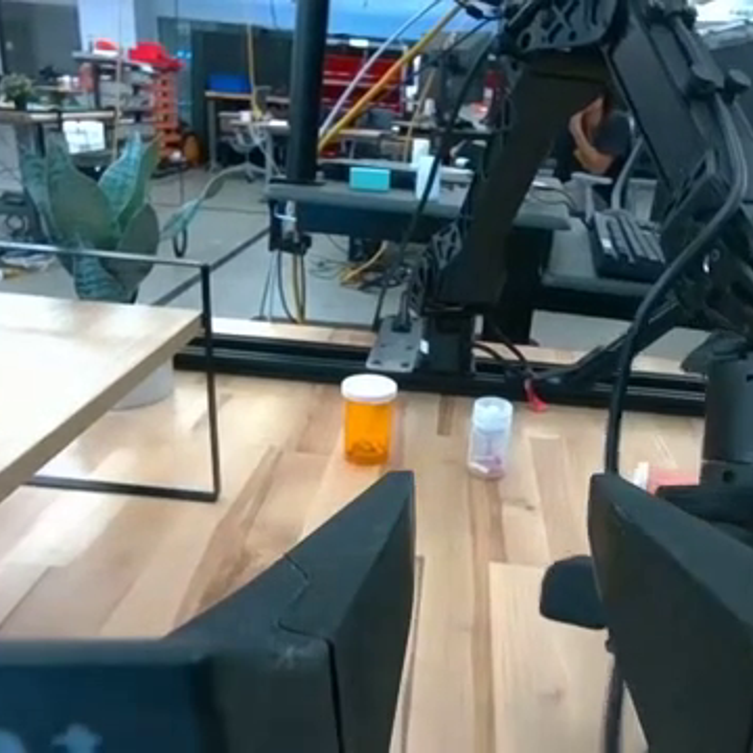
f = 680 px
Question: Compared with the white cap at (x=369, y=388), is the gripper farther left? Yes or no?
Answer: No

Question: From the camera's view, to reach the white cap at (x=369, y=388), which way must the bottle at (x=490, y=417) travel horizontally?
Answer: Left

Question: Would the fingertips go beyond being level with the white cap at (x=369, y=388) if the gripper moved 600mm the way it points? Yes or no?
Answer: Yes

